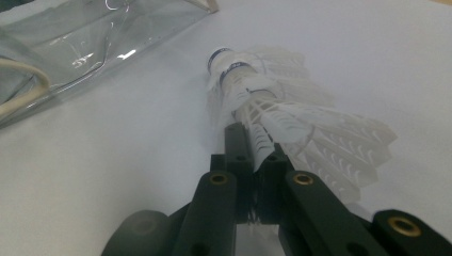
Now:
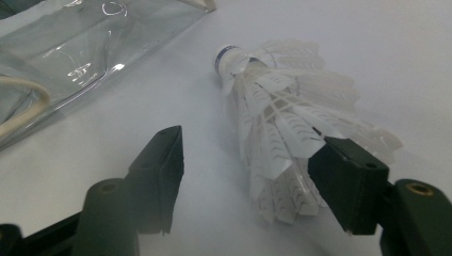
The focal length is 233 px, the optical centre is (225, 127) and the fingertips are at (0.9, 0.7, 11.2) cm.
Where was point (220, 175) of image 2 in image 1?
[198, 169]
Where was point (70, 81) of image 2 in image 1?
[70, 69]
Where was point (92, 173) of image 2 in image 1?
[81, 157]
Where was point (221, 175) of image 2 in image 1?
[199, 169]
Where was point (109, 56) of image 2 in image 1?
[108, 48]
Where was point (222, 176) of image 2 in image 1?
[200, 170]
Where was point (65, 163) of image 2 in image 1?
[57, 146]
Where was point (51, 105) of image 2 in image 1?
[50, 90]
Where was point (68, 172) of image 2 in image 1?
[59, 154]
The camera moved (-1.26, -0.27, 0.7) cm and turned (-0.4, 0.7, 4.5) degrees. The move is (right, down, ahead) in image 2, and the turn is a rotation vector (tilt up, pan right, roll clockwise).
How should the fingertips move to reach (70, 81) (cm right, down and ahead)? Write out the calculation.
Match in image 1: (70, 69)
Lens distortion: small
Corrected for the turn = (70, 69) rotated by (0.4, -0.7, -4.5) degrees = (61, 79)
Parallax in x = 61 - 70 = -9 px, too small to triangulate
Estimated depth ~ 21.2 cm
Right of the camera ~ -14.3 cm
Down from the camera ~ -4.2 cm
Offset = (right, down, depth) - fingertips = (-14.3, -4.2, 21.2) - (0.9, 0.7, 11.2) = (-15.2, -4.9, 10.0) cm
Is that point where the fingertips would close? no
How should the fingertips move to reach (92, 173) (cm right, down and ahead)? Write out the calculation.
Match in image 1: (81, 157)
Lens distortion: small
Corrected for the turn = (81, 157) rotated by (0.4, -0.7, -4.5) degrees = (80, 167)
Parallax in x = 80 - 92 = -12 px
Pixels from centre = 80 - 225 = -145 px
Depth = (focal length * move right - pixels from centre * move ahead) / parallax = (233 * (-1.26) - (-145) * 0.7) / (-12) = (-293.58 - (-101.5)) / (-12) = -192.08 / (-12) = 16.0 cm
Right of the camera ~ -9.3 cm
Down from the camera ~ 3.2 cm
Offset = (right, down, depth) - fingertips = (-9.3, 3.2, 16.0) - (0.9, 0.7, 11.2) = (-10.2, 2.5, 4.8) cm
Is that point where the fingertips would close? no
